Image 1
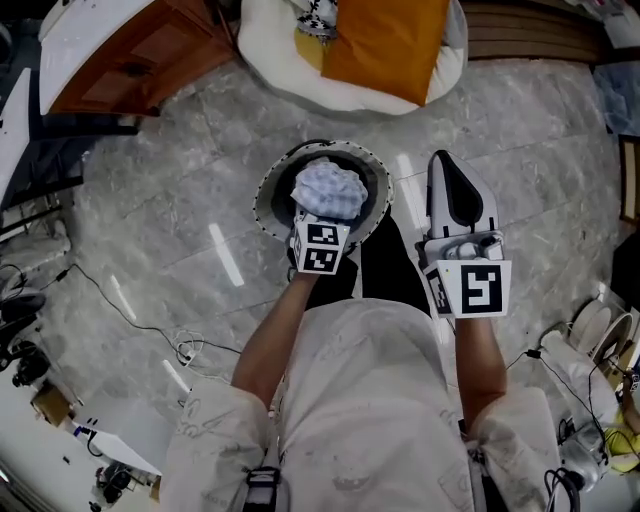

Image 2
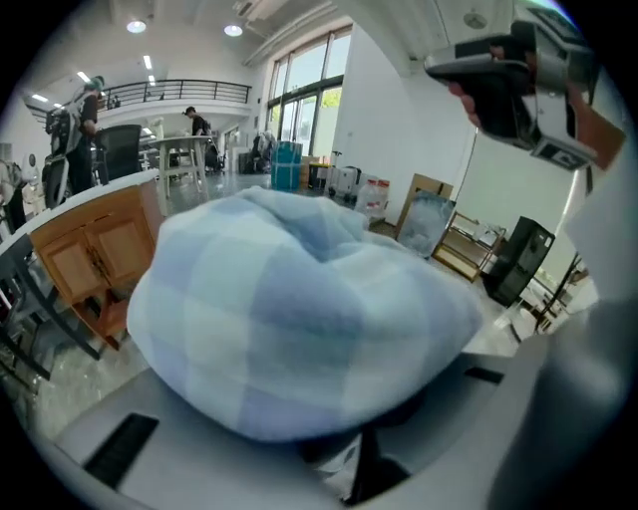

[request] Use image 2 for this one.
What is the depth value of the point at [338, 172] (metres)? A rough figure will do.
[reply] 2.4m.
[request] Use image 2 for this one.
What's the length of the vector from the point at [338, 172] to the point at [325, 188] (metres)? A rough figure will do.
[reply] 0.7m.
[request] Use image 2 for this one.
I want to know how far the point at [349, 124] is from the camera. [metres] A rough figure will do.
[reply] 2.4m.
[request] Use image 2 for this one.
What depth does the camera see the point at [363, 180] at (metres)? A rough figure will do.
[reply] 2.3m.
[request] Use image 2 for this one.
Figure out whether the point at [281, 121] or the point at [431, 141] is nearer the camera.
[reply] The point at [431, 141].
